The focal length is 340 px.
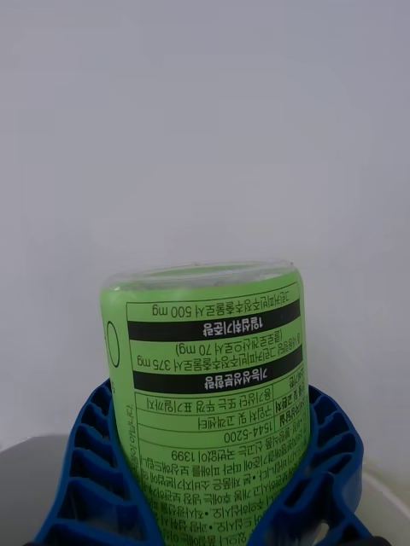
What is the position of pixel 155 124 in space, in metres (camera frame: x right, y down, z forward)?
(-0.039, -0.122, 0.273)

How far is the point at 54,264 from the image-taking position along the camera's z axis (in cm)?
32.1

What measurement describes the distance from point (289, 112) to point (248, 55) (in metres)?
0.05

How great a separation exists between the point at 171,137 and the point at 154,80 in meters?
0.05

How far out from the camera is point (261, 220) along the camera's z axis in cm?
25.8

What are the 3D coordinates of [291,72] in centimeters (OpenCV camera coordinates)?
(6.4, -14.7, 24.2)

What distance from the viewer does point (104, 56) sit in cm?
28.2

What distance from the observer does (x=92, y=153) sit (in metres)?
0.29

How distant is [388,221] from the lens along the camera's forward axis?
23.0 cm

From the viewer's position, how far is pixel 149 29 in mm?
271

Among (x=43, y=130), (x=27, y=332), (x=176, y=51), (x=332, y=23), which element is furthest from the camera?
(x=27, y=332)

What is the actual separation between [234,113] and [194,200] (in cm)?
7.2

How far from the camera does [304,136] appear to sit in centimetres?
24.3

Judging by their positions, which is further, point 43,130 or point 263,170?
point 43,130

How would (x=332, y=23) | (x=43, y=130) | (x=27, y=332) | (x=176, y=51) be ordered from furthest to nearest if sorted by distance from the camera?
(x=27, y=332) > (x=43, y=130) > (x=176, y=51) > (x=332, y=23)

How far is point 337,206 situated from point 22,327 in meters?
0.33

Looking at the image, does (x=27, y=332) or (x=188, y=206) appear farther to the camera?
(x=27, y=332)

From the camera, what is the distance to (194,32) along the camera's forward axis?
26.0cm

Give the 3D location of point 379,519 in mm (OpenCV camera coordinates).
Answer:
(129, 181, 245)

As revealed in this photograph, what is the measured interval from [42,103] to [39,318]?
0.675 feet

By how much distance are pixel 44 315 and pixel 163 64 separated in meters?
0.26

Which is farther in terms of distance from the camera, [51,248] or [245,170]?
[51,248]

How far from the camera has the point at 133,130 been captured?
27.9 cm
